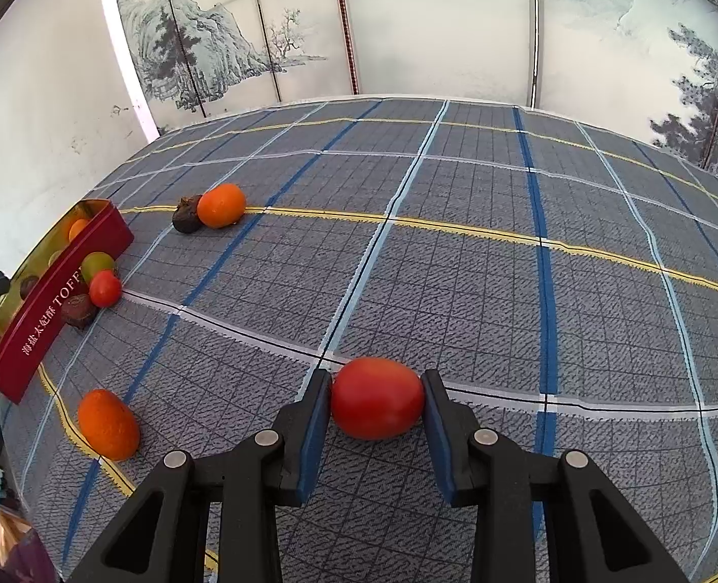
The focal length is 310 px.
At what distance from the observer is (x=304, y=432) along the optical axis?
0.077 metres

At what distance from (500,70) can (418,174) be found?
633 millimetres

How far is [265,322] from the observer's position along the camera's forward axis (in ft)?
0.541

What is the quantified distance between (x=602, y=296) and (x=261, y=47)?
1.354 metres

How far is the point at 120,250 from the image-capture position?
0.827ft

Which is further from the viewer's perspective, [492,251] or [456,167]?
[456,167]

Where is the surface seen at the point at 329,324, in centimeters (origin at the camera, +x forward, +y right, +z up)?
(15.7, -1.5, -1.7)

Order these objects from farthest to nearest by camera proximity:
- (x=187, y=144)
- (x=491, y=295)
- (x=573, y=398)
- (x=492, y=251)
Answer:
(x=187, y=144) → (x=492, y=251) → (x=491, y=295) → (x=573, y=398)

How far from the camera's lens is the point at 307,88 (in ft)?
3.044

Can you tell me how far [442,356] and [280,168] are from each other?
10.01 inches

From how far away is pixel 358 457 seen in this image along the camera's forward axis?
11.1 cm

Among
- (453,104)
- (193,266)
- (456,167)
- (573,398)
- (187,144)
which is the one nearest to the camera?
(573,398)

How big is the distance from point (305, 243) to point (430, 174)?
122 mm

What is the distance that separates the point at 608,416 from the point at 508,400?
5.2 centimetres

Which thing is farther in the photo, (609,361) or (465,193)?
(465,193)

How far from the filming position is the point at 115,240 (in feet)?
0.805

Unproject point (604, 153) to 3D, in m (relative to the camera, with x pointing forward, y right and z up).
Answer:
(0.263, 0.293, 0.170)

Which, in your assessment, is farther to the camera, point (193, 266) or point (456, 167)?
point (456, 167)

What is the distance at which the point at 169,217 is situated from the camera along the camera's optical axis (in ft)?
0.910

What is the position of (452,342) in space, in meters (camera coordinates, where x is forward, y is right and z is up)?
(0.139, 0.043, -0.024)

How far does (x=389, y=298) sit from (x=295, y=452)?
105 mm

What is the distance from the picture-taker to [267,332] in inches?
6.30

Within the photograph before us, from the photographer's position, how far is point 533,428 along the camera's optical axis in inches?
4.14
